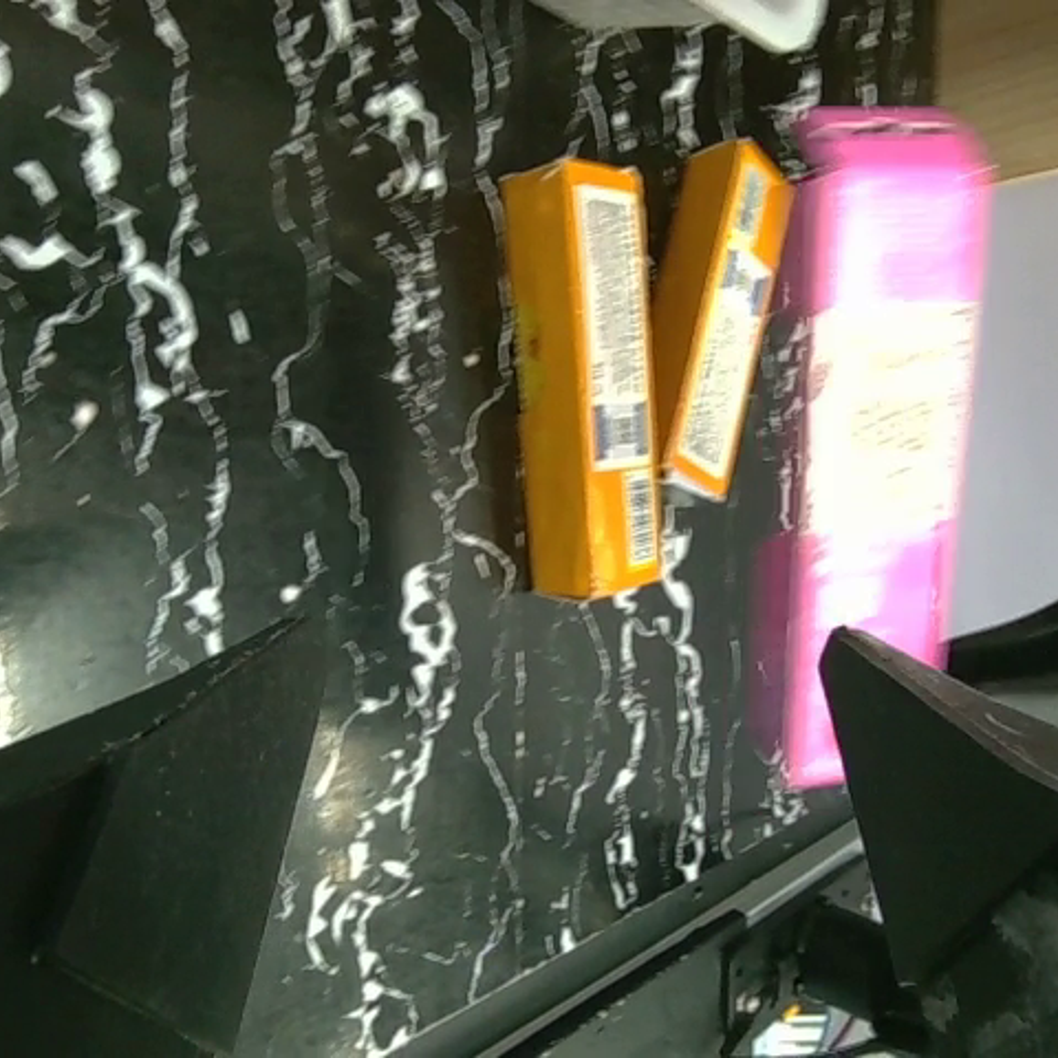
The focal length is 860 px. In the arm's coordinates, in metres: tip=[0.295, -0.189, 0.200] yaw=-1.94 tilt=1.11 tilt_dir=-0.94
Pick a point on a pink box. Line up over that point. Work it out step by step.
Pink box: at (887, 236)
Spot straight below the gripper: (152, 586)
Gap right in the picture: about 0.085 m
Gap up in the picture: about 0.090 m
Picture right, in the arm's axes = (cos(yaw), sin(yaw)) = (cos(-1.94), sin(-1.94)) = (-0.361, -0.933)
Picture up, in the arm's axes = (-sin(yaw), cos(yaw)) = (0.933, -0.361)
Move = gap right * picture right + gap up * picture up = 0.085 * (-0.361, -0.933) + 0.090 * (0.933, -0.361) = (0.053, -0.112) m
Target = tip + move = (0.295, -0.189) + (0.053, -0.112) = (0.348, -0.301) m
Length of the move = sqrt(0.053^2 + (-0.112)^2) = 0.124 m
Lined up before the move (within 0.02 m)? 0.124 >= 0.02, so no
